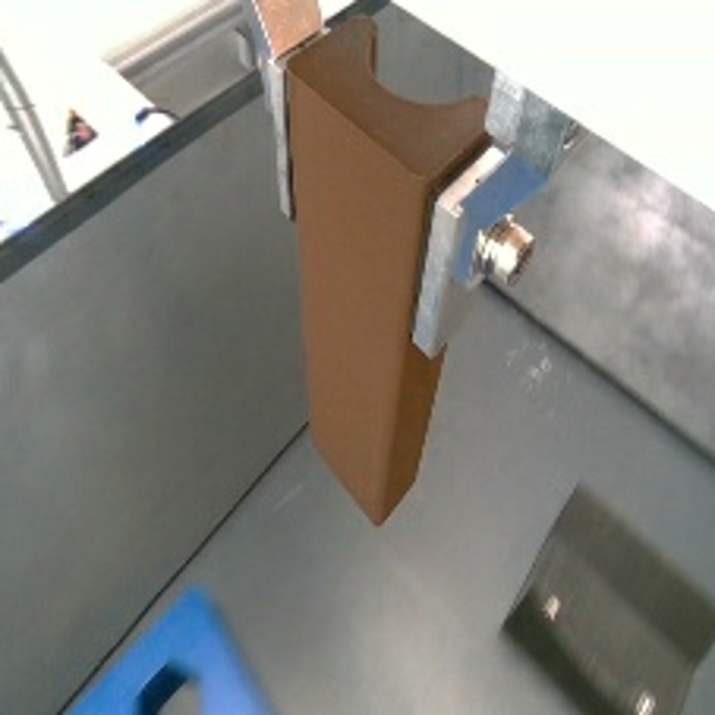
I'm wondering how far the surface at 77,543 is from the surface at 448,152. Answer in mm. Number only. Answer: 354
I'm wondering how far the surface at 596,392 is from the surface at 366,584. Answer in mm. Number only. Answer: 273
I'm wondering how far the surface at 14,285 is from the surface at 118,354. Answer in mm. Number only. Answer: 75
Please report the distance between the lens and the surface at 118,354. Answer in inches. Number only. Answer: 14.2
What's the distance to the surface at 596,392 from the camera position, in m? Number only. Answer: 0.497
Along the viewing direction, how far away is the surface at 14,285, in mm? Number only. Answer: 323
